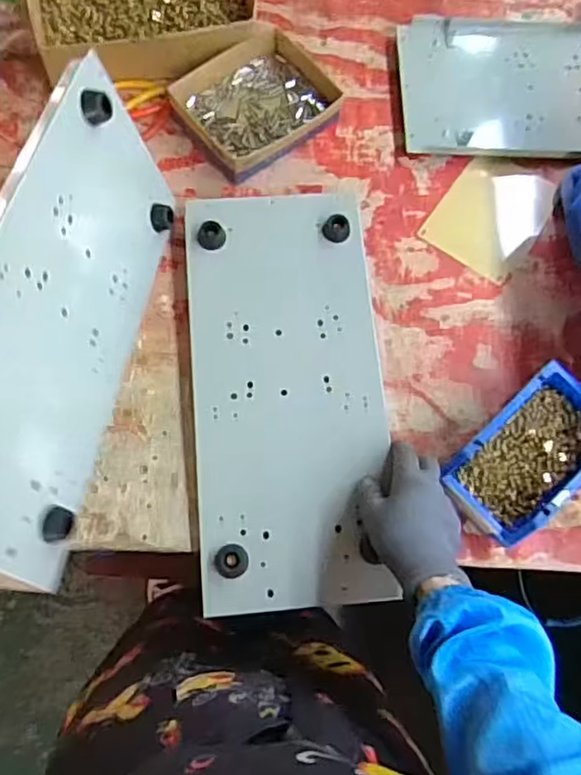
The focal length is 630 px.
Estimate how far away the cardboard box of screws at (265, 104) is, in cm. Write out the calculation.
Endpoints: (194, 142), (318, 64)
True span ≈ 17.6 cm
Apparent span = √((318 − 194)² + (142 − 64)²) = 146 px
Depth = focal length × true span / apparent span = 630 × 17.6 / 146 = 75.9 cm
